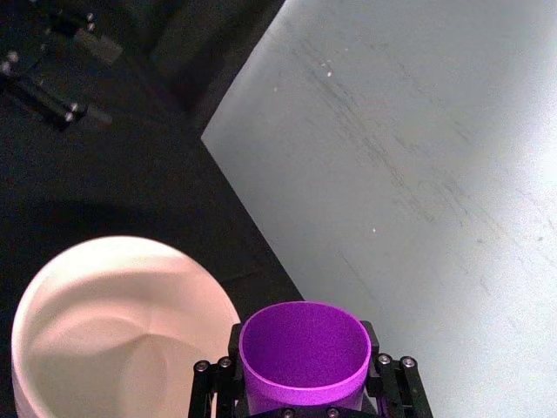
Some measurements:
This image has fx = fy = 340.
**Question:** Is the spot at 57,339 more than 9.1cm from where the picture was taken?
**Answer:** yes

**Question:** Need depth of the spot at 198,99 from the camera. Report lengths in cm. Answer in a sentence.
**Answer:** The camera sees the spot at 198,99 at a depth of 85.3cm.

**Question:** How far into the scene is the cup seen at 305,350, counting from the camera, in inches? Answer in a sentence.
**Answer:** Along the camera's viewing axis, the cup seen at 305,350 is 6.4in out.

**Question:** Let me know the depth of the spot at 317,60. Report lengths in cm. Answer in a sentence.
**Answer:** Seen from the camera, the spot at 317,60 lies at a depth of 78.1cm.

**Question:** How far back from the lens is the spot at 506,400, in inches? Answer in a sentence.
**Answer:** Along the camera's viewing axis, the spot at 506,400 is 23.3in out.

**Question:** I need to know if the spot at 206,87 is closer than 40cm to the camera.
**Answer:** no

